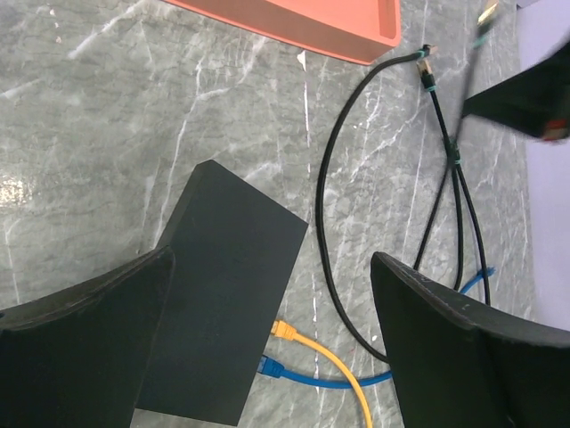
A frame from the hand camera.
camera-nearest of the point at x=453, y=312 and the point at x=348, y=255 - the point at x=453, y=312
farther from camera (the point at x=311, y=387 vs the point at x=432, y=89) - the point at x=432, y=89
camera depth of the point at x=335, y=32 - 315 mm
the point at x=230, y=354 depth - 240 mm
the point at x=230, y=354 → the point at x=348, y=255 length - 164 mm
